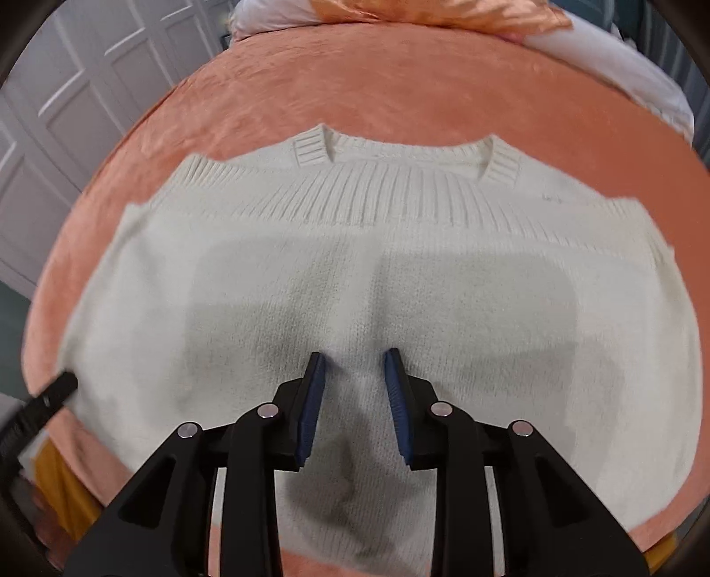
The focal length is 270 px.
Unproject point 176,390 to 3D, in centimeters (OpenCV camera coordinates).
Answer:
(-9.8, 5.6, 12.1)

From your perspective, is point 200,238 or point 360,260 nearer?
point 360,260

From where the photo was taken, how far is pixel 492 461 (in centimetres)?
6.2

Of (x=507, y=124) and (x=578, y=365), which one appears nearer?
(x=578, y=365)

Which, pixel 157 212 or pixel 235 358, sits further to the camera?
pixel 157 212

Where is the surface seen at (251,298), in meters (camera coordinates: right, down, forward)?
(-0.053, 0.005, 0.134)

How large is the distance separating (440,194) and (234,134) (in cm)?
24.8

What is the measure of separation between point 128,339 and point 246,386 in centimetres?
10.8

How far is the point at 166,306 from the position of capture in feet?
0.474

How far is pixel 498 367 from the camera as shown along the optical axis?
107 millimetres

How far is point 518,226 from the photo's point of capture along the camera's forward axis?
14.1 centimetres

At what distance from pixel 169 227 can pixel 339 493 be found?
21.2cm

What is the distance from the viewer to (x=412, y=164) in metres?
0.179

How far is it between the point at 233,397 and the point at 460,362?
10.6 cm

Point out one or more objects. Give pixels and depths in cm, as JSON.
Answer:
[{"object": "cream knitted sweater", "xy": [355, 266], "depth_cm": 13.6}, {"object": "orange plush blanket", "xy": [399, 89], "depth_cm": 26.0}]

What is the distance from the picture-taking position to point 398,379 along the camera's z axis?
0.309 feet

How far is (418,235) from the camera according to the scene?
141 mm

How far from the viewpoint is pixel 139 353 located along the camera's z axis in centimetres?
13.4
